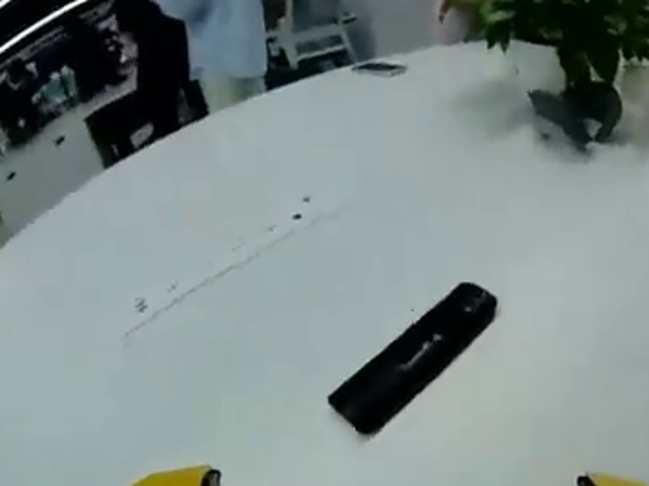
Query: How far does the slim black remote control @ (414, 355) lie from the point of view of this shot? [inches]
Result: about 10 in
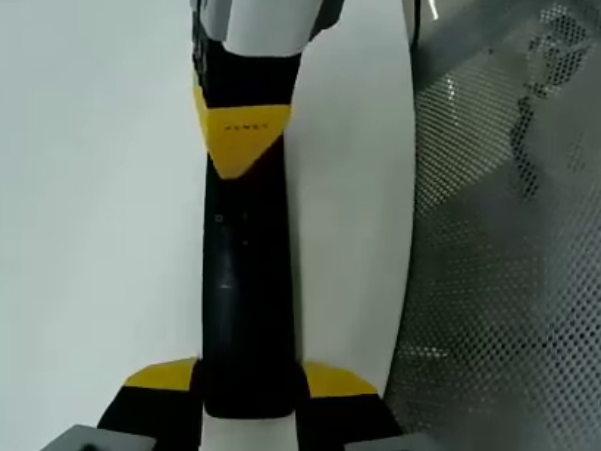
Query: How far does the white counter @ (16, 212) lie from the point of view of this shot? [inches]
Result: about 5 in
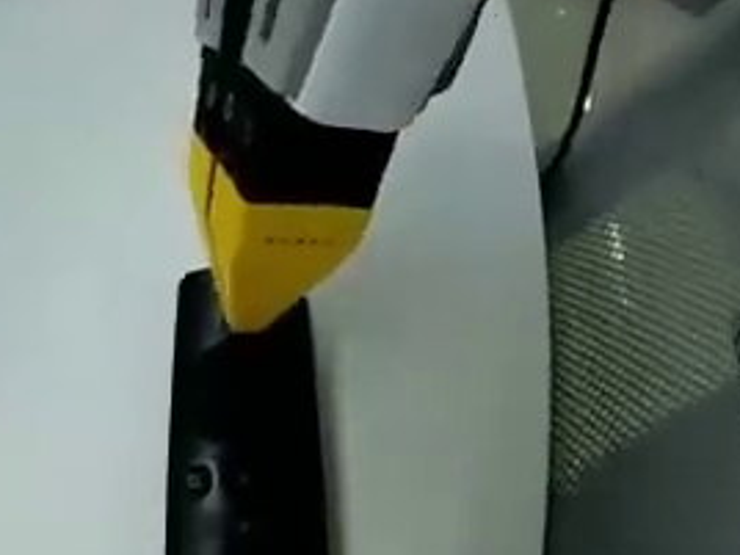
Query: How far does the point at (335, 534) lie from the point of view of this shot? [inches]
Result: about 5 in
